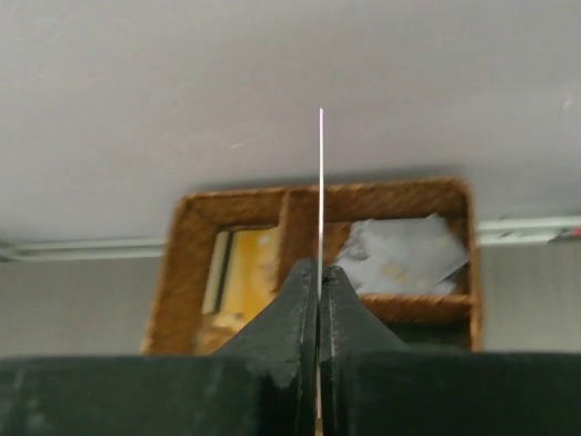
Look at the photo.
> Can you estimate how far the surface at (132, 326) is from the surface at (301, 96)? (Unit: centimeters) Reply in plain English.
The distance from the surface at (301, 96) to the surface at (132, 326) is 34.4 centimetres.
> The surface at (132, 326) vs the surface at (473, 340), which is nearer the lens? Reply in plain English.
Of the surface at (132, 326) and the surface at (473, 340), the camera is closer to the surface at (473, 340).
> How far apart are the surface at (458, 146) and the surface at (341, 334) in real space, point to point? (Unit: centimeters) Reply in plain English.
The surface at (458, 146) and the surface at (341, 334) sit about 28.8 centimetres from each other.
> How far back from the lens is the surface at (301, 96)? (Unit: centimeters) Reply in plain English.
Relative to the camera, the surface at (301, 96) sits at a depth of 31.0 centimetres.
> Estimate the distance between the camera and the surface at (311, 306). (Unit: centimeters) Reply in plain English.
The picture puts the surface at (311, 306) at a depth of 10.5 centimetres.
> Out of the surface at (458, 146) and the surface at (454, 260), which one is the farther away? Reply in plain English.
As for the surface at (458, 146) and the surface at (454, 260), the farther away is the surface at (454, 260).
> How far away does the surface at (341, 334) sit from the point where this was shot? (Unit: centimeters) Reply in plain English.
The z-distance from the camera to the surface at (341, 334) is 8.9 centimetres.
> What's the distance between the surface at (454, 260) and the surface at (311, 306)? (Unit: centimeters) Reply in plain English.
The direct distance between the surface at (454, 260) and the surface at (311, 306) works out to 33.0 centimetres.
